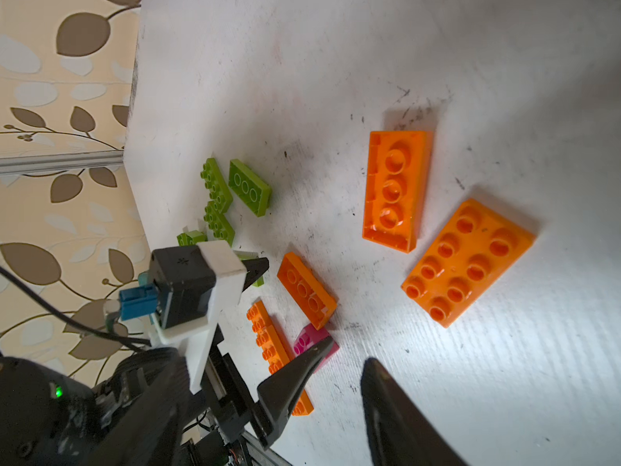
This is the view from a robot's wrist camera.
Judging from the image, the studs-up orange brick at (481, 243) is about 6.1 cm long.
